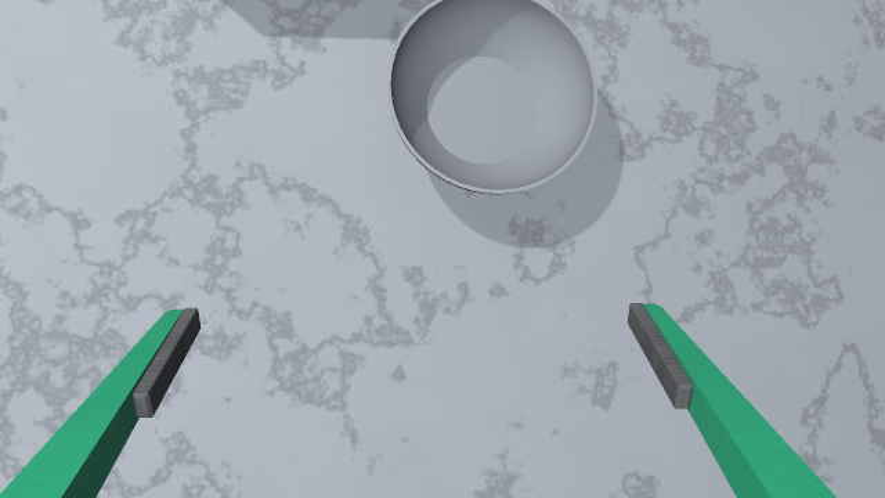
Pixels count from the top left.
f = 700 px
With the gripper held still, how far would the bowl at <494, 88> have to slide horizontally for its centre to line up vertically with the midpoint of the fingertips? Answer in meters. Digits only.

0.102

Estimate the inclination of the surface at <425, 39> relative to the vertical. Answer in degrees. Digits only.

33

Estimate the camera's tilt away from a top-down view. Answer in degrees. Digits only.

10

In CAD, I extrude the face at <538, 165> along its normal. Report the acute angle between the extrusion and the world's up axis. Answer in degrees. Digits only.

53

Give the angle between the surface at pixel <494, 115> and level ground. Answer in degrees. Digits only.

0

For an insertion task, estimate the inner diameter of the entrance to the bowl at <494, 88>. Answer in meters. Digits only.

0.081

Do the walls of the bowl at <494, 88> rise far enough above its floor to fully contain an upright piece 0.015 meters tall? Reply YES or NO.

YES

